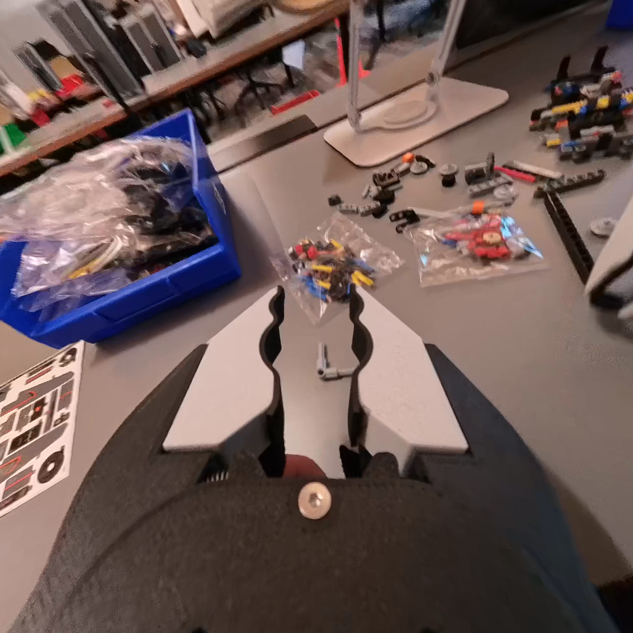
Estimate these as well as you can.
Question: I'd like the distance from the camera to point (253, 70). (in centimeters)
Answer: 407.8 cm

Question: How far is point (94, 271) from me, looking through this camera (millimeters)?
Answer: 252 mm

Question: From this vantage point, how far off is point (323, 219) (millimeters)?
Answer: 317 mm

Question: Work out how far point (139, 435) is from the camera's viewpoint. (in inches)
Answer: 2.5 in

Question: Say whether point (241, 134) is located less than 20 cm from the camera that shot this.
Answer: No

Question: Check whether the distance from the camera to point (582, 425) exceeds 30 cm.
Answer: No

